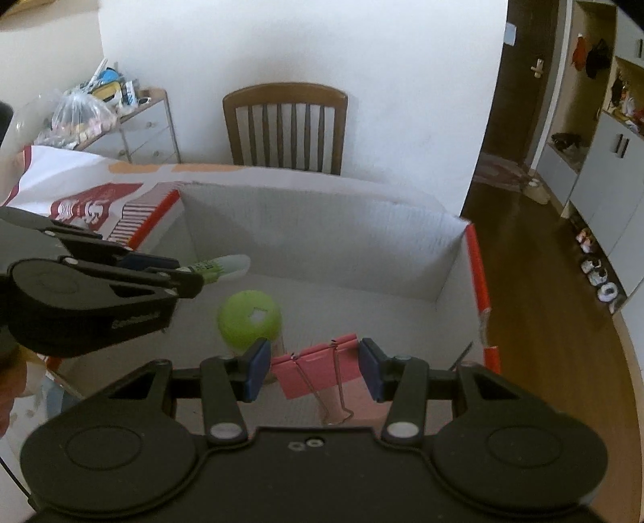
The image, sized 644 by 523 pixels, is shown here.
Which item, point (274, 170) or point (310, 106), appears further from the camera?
point (310, 106)

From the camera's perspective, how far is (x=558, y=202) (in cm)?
180.3

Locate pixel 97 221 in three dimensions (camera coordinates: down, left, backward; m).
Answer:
(-0.092, 0.377, -0.409)

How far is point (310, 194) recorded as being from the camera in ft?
0.821

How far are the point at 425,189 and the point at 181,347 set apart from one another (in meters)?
1.144

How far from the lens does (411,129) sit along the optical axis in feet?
3.211

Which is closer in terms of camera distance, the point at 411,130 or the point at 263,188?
the point at 263,188

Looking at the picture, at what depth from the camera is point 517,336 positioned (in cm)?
113.2

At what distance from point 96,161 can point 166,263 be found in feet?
2.297

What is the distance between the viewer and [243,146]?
108.3 cm

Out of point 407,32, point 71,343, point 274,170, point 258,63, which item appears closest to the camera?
point 71,343

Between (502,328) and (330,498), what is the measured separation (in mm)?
1425

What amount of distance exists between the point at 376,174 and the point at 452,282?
99.7 cm

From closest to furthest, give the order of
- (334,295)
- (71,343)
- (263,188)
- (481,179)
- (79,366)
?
(71,343) → (79,366) → (263,188) → (334,295) → (481,179)

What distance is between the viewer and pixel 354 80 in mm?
883

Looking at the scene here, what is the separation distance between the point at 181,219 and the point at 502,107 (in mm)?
2804

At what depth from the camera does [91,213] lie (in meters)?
0.419

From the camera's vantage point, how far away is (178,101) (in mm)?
1023

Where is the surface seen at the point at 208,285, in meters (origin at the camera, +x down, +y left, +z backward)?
(0.011, 0.120, -0.318)

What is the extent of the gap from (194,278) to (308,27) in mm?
1018

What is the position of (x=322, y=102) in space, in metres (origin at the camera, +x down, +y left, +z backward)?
(-0.604, -0.021, -0.927)

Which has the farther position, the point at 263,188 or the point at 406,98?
the point at 406,98

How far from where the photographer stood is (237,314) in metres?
0.199
